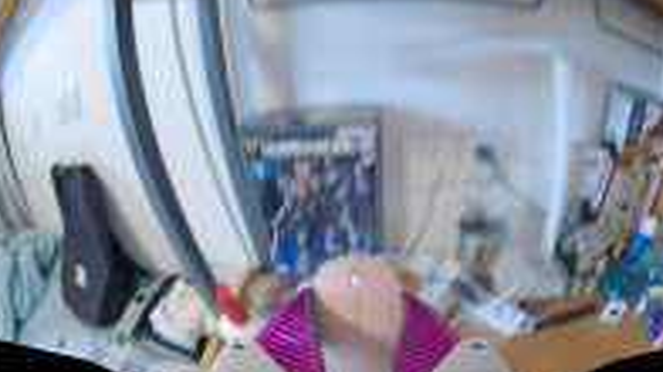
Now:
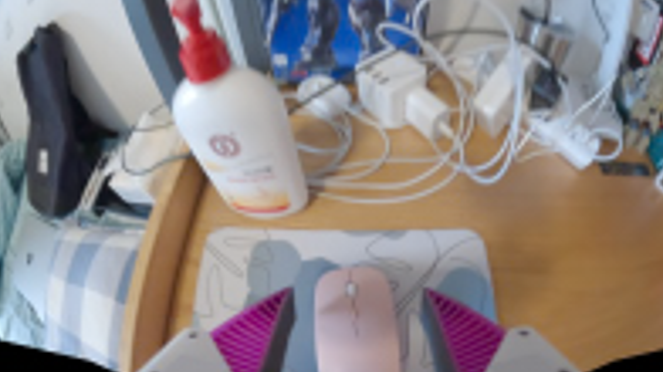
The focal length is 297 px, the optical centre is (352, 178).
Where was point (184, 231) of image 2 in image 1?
out of view
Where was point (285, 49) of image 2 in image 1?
[286, 261]
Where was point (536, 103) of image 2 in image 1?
[462, 300]
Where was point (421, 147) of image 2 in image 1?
hidden
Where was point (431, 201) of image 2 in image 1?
out of view
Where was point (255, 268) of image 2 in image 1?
out of view
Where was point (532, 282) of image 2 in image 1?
out of view
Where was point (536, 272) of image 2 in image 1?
out of view
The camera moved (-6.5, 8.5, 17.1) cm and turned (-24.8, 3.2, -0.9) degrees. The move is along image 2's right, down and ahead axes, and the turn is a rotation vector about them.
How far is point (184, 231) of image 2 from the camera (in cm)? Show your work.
Same point in image 1: out of view, so can't triangulate
Depth by eye ≈ 26.4 cm
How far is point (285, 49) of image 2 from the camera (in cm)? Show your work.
Same point in image 1: (286, 261)
Lens distortion: too large to triangulate
Depth by eye ≈ 33.6 cm
